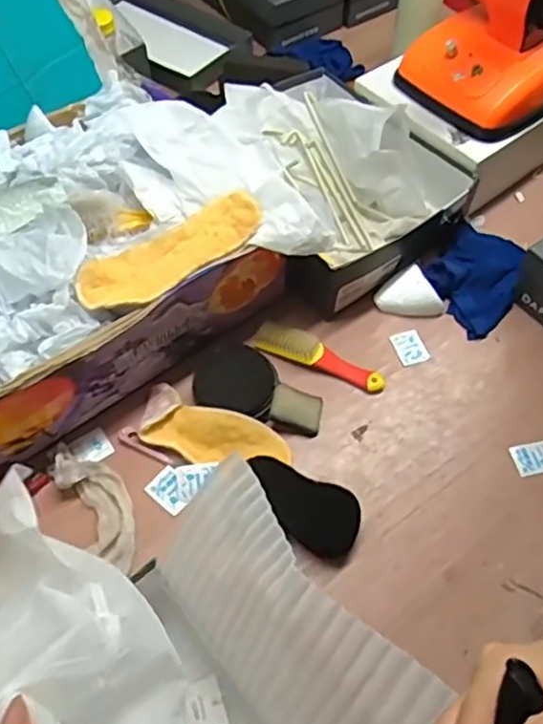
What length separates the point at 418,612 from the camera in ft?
2.107

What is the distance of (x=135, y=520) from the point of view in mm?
694

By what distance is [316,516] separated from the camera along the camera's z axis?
672mm

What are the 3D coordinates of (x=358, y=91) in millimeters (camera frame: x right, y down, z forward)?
(122, -379, 911)

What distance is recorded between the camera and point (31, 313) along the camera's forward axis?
630 mm

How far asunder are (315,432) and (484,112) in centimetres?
45.1

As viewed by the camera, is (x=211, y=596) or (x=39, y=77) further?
(x=39, y=77)

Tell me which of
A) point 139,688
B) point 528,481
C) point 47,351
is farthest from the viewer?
point 528,481

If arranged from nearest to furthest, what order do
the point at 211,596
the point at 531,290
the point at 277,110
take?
the point at 211,596
the point at 531,290
the point at 277,110

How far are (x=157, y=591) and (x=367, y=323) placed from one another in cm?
38.9

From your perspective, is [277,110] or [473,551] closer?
[473,551]

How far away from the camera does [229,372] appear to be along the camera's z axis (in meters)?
0.718

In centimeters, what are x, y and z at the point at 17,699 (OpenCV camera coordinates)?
(-12.9, 17.2, 36.3)

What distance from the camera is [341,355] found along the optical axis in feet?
2.618

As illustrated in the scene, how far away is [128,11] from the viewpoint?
1.162 meters

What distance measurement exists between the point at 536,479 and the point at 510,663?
0.446m

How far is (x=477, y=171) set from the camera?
32.25 inches

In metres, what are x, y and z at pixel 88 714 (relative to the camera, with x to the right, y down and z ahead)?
(-0.101, 0.195, 0.393)

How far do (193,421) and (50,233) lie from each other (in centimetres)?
24.0

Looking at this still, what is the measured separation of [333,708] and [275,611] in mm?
69

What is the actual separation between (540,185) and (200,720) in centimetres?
79.6

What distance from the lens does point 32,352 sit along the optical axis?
0.638 metres

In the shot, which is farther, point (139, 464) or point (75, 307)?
point (139, 464)
